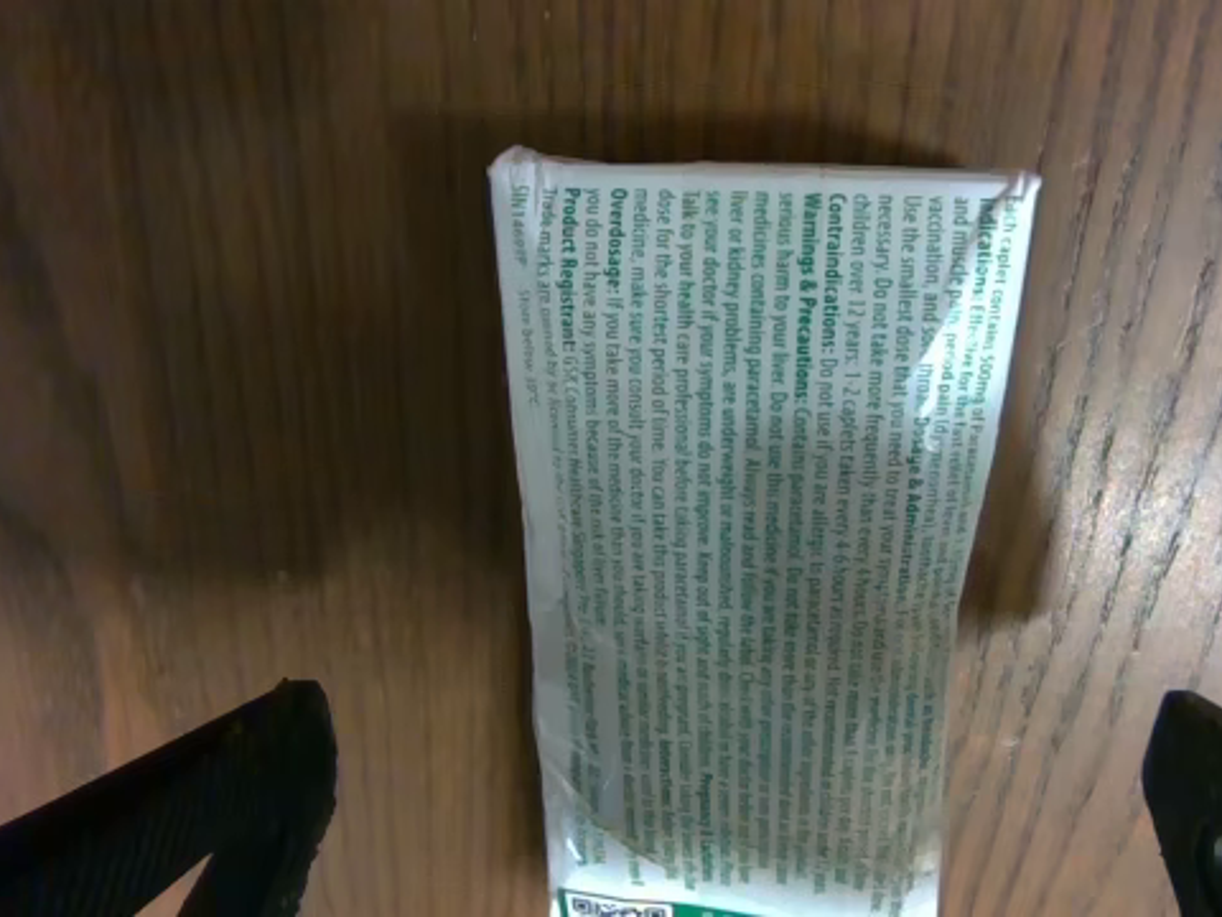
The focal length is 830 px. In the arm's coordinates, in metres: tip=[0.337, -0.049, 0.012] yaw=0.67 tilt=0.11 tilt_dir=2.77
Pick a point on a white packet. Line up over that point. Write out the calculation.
White packet: pixel (759, 309)
Where the gripper would land: (736, 758)
Offset right in the image ≈ 0.002 m
Offset up in the image ≈ 0.053 m
Image right, in the arm's axes = (cos(yaw), sin(yaw)) = (cos(0.67), sin(0.67)) = (0.784, 0.621)
Image up, in the arm's axes = (-sin(yaw), cos(yaw)) = (-0.621, 0.784)
Move = offset right * image right + offset up * image up = 0.002 * (0.784, 0.621) + 0.053 * (-0.621, 0.784) = (-0.031, 0.043) m
Goal = tip + move = (0.337, -0.049) + (-0.031, 0.043) = (0.306, -0.006) m
Distance to move = sqrt((-0.031)^2 + 0.043^2) = 0.053 m
Lined up already (within 0.02 m)? 0.053 >= 0.02, so no
